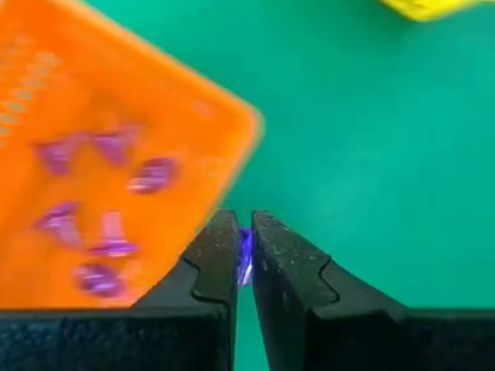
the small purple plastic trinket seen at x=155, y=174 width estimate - 2.1cm
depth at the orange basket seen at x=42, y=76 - 18.9cm
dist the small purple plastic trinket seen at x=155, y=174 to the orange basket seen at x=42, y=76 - 7.2cm
